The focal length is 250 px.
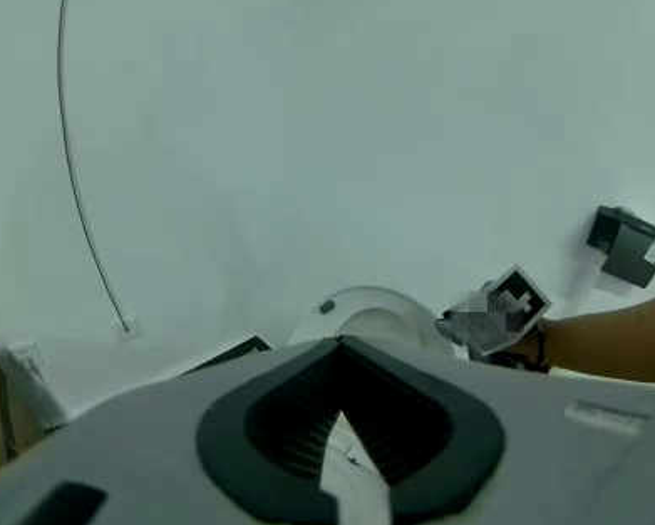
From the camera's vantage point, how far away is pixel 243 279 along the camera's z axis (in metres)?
1.049

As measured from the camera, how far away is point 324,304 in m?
0.544

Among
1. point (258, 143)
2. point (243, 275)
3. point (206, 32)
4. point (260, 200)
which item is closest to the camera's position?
point (206, 32)

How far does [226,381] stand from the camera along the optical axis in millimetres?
79

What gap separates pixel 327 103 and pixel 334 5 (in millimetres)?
376

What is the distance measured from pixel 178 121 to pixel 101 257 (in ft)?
1.418

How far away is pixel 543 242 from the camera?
0.512m

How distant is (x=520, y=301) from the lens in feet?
0.796

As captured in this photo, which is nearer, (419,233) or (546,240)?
(546,240)

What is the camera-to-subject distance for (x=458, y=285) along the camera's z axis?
2.199 ft

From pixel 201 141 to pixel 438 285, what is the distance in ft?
2.675

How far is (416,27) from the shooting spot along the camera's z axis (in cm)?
51.2

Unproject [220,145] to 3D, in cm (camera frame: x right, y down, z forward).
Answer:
(-34.0, -36.0, 70.0)

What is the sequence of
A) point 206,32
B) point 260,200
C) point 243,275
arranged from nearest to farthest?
1. point 206,32
2. point 260,200
3. point 243,275

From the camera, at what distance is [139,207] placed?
1.949 ft

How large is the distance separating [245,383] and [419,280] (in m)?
0.722

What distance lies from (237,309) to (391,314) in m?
0.804

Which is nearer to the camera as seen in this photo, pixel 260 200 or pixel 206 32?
pixel 206 32

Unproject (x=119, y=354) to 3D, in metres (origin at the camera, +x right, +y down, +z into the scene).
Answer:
(-0.697, 0.338, 0.716)

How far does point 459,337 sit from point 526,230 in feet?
1.321

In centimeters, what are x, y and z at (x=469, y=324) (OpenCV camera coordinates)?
(17.0, 7.9, 28.3)

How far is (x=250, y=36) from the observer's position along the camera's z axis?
57.2cm

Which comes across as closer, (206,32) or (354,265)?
(206,32)
